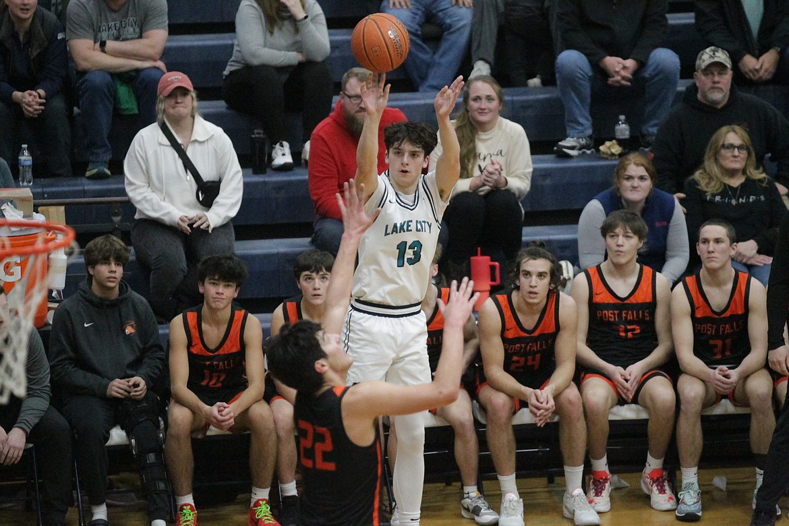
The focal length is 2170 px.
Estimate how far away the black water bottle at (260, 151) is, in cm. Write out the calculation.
Opposite edges: (258, 129), (260, 174)
Actual size ≈ 33.6 cm
Size in the image = √((260 − 258)² + (174 − 129)²) = 45 px
Depth = focal length × actual size / size in the image = 2170 × 33.6 / 45 = 1620.3 cm
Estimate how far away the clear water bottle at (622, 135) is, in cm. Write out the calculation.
Opposite edges: (623, 114), (623, 151)
Actual size ≈ 29.3 cm
Size in the image = 151 − 114 = 37 px
Depth = focal length × actual size / size in the image = 2170 × 29.3 / 37 = 1718.4 cm
